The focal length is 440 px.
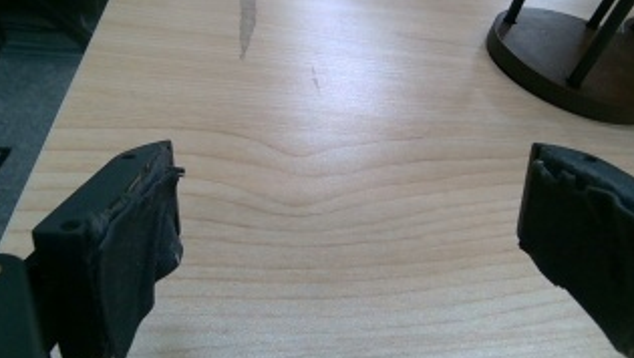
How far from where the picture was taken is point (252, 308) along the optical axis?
5.04 inches

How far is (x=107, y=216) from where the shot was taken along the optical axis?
0.068 meters

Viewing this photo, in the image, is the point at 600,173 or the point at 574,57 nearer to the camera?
the point at 600,173

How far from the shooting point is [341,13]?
0.264 metres

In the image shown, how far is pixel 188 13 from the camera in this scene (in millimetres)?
233

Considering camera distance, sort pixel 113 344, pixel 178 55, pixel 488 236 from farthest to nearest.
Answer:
pixel 178 55 > pixel 488 236 > pixel 113 344

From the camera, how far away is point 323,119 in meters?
0.191

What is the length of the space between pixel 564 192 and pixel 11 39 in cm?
155.1

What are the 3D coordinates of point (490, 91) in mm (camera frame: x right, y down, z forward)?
(92, -47, 232)

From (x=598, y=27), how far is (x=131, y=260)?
322 millimetres

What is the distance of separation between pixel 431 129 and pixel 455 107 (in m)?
0.025

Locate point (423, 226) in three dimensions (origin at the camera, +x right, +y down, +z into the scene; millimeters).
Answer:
(39, 17, 160)

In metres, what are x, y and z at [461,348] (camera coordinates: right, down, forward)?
(0.042, 0.050, 0.131)

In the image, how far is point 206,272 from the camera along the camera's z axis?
0.133 meters

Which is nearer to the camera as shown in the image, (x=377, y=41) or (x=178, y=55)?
(x=178, y=55)

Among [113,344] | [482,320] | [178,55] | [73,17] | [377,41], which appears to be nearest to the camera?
[113,344]

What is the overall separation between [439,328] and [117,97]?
0.493 feet

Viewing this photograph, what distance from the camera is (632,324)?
7.1cm

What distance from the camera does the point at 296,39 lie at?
23.4cm

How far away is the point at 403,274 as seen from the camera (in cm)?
14.5

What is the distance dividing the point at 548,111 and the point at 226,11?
183 mm

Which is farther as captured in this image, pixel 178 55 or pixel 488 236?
pixel 178 55

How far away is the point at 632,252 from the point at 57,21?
55.00 inches
